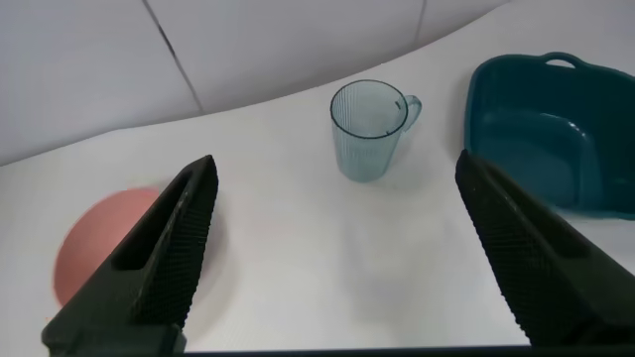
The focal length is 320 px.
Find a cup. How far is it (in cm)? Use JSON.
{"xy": [373, 112], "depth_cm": 39.2}
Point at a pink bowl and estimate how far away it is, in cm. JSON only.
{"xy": [104, 224], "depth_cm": 37.2}
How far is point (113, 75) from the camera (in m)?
0.444
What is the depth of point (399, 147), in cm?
44.9
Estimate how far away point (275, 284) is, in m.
0.372
